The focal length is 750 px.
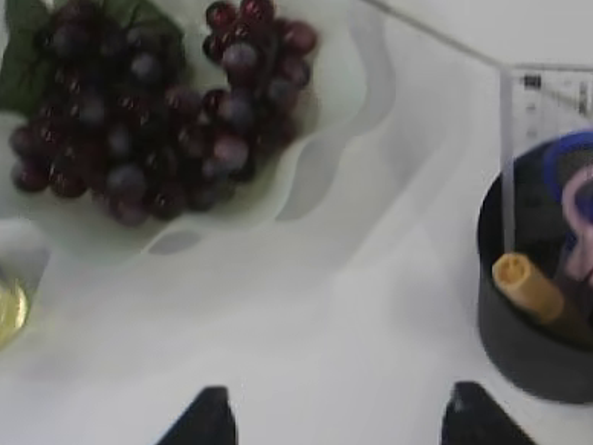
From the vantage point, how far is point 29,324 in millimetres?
396

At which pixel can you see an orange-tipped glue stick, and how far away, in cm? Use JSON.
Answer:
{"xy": [523, 283], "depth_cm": 22.6}

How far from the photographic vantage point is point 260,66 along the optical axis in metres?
0.384

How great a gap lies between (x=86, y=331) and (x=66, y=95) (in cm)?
11.7

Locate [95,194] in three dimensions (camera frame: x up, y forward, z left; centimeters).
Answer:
(1.3, 37.3, 9.7)

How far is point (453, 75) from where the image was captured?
0.407 meters

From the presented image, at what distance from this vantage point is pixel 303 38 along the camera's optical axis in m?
0.395

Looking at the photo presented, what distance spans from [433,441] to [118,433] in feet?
0.489

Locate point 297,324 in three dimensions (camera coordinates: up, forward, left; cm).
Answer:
(-5.0, 36.4, 0.0)

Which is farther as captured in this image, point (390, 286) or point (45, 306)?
point (45, 306)

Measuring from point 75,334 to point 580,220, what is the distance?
25.6cm

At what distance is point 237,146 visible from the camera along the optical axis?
353 millimetres

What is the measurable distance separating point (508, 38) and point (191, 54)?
7.03 inches

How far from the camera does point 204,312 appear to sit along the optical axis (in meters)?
0.377

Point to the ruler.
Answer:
(531, 112)

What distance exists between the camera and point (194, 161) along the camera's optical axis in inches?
14.28

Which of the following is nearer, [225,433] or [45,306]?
[225,433]

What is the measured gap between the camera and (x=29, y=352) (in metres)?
0.390

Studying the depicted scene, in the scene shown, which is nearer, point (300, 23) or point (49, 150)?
point (49, 150)
